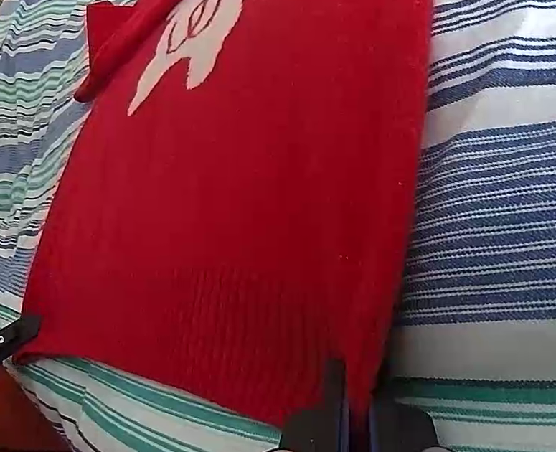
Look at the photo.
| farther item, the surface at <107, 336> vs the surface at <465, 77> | surface at <107, 336> |
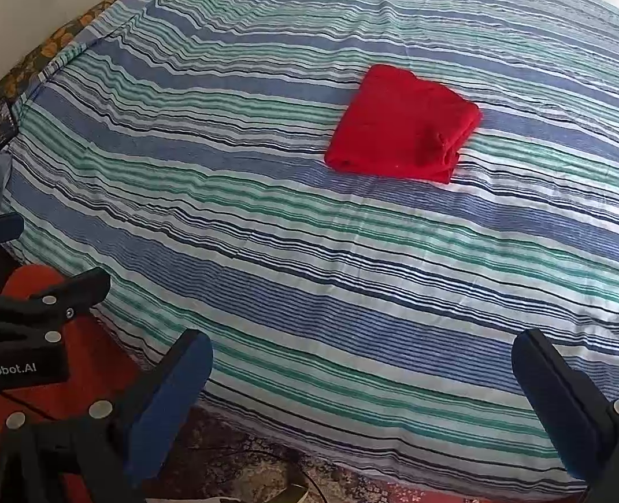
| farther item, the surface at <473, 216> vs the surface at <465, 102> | surface at <465, 102> |
